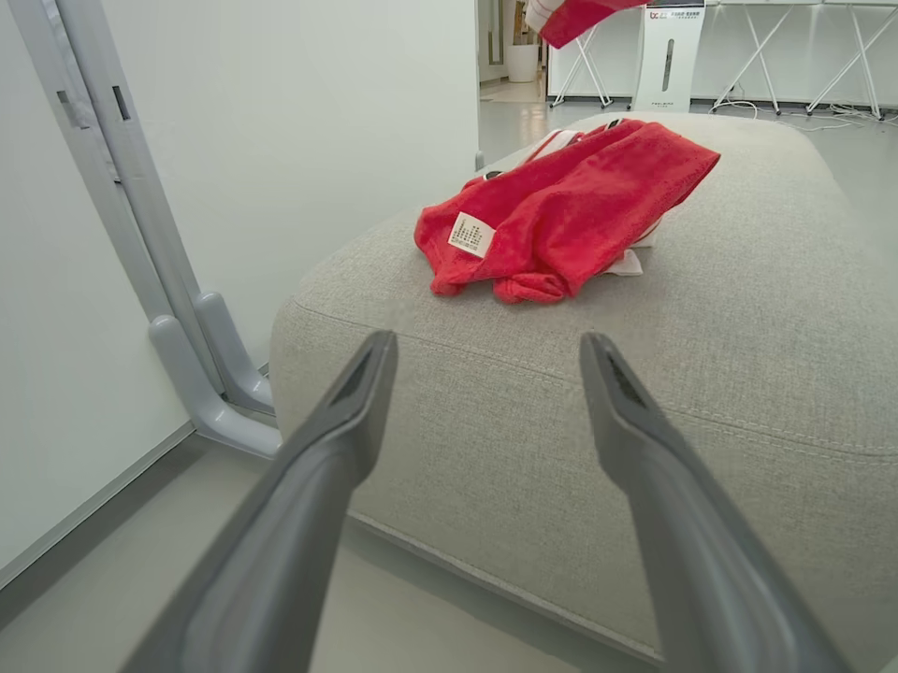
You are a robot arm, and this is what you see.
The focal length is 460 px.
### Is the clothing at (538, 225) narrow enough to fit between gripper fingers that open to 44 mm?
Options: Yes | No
No

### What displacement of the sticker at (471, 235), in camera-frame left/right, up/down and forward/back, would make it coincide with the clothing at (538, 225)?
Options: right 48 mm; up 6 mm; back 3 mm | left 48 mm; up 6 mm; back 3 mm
right 48 mm; up 6 mm; back 3 mm

